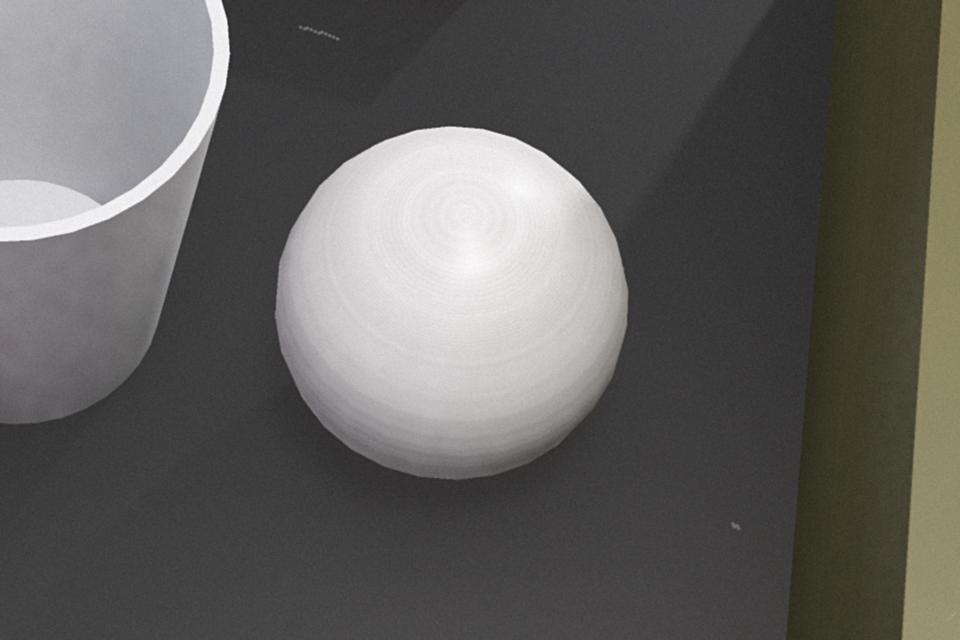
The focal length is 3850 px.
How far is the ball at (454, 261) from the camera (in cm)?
80.3
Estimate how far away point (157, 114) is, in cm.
81.2
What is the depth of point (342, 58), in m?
0.88
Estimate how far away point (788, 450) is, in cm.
84.3
